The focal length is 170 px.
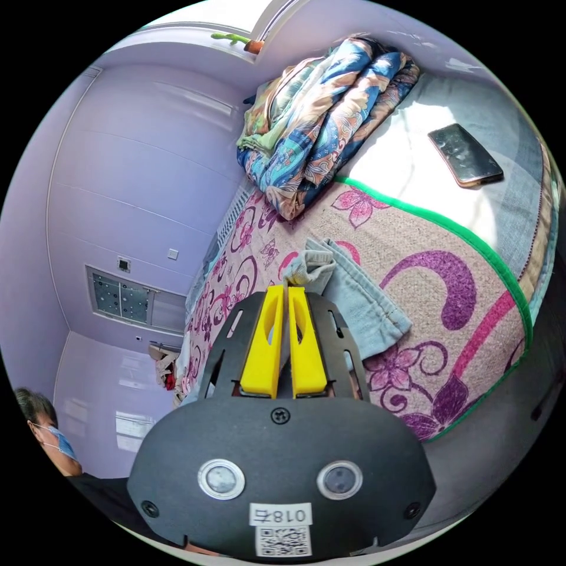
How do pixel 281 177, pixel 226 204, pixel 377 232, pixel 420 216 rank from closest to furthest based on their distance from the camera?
pixel 420 216, pixel 377 232, pixel 281 177, pixel 226 204

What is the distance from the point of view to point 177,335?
221.3 cm

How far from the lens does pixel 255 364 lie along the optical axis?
67 mm

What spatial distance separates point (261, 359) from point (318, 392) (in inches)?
1.12

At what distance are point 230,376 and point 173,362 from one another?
9.848 feet

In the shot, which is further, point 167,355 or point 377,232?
point 167,355

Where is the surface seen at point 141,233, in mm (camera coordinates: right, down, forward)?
(-1406, -531, 1207)

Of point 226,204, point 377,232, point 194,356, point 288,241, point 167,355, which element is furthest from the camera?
point 167,355

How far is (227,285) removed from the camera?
0.732 meters

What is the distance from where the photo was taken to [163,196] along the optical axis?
3.611 ft

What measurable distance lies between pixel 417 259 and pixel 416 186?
0.140 m

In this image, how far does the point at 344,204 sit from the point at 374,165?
110 millimetres

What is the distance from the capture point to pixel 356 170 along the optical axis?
287 mm

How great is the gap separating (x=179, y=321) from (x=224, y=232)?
167.8cm

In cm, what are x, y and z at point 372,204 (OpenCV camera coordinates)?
(16.2, -15.5, 25.9)

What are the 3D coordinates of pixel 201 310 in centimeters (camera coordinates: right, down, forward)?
(-56.5, 15.0, 103.4)

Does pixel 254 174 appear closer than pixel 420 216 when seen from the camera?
No

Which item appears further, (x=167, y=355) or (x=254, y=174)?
(x=167, y=355)

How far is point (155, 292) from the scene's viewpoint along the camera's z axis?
5.478 feet

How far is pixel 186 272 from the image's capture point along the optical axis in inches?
65.21

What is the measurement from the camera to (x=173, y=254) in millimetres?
1483

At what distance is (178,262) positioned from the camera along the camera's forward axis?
155.1cm

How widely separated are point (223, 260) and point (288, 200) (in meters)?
0.670
